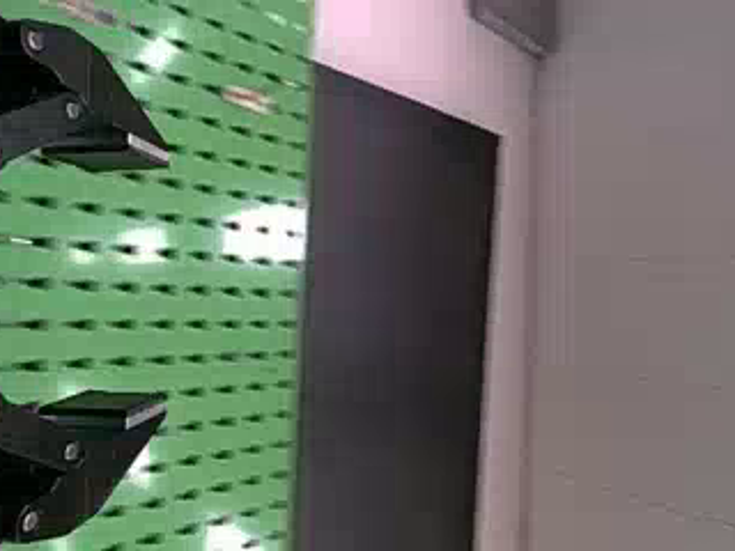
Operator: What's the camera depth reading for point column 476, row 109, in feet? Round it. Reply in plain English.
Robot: Measured from the camera, point column 476, row 109 is 4 feet away.
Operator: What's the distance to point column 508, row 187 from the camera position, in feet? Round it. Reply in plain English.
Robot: The distance between the lens and point column 508, row 187 is 5 feet.
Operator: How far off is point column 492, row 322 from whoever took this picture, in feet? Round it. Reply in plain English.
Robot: From the look of it, point column 492, row 322 is 4 feet from the camera.
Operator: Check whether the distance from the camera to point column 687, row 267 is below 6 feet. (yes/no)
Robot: yes
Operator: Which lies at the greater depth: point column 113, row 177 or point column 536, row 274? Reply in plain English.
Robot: Between point column 113, row 177 and point column 536, row 274, the object deeper in the scene is point column 536, row 274.
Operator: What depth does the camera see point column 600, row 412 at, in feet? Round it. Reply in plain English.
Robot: From where the picture was taken, point column 600, row 412 is about 4 feet away.
